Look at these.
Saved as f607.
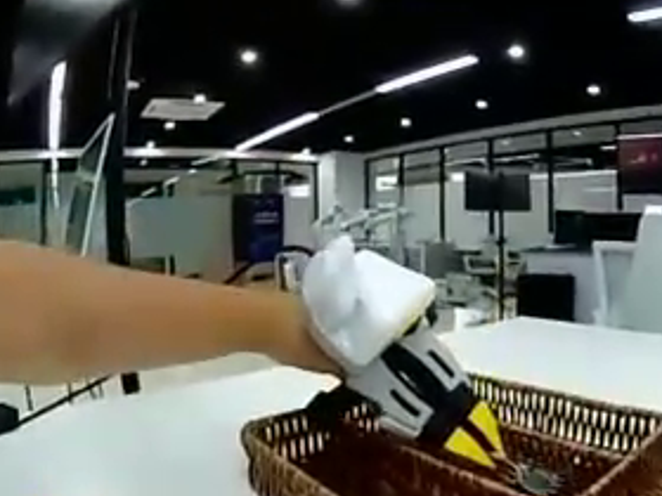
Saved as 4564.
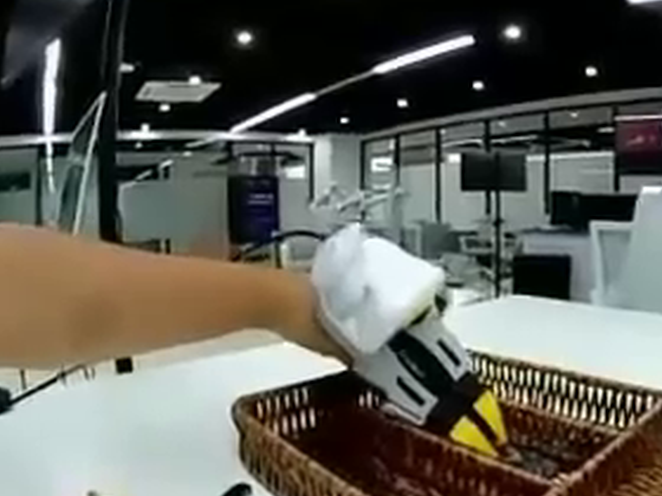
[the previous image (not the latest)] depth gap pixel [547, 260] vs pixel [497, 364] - 3.197m
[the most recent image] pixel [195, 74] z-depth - 5.236m
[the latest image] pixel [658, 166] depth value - 2.462m
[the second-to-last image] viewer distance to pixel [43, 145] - 5.246m
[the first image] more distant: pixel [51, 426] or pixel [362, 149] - pixel [362, 149]
